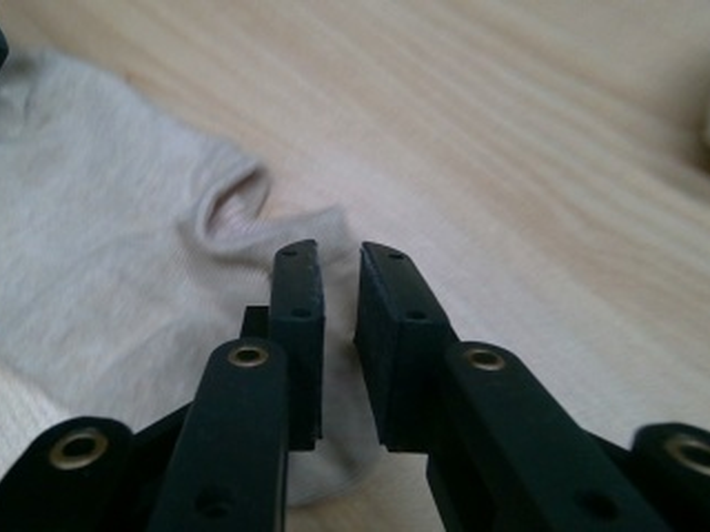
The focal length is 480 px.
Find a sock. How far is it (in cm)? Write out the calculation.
Pixel: (72, 211)
Opposite edges: (60, 402), (213, 137)
Apparent size = √((213 - 60)² + (402 - 137)²) = 306 px
Actual size ≈ 8.4 cm
Distance = focal length × actual size / apparent size = 480 × 8.4 / 306 = 13.2 cm
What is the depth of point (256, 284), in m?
0.109
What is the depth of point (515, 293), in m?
0.126
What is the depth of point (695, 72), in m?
0.165
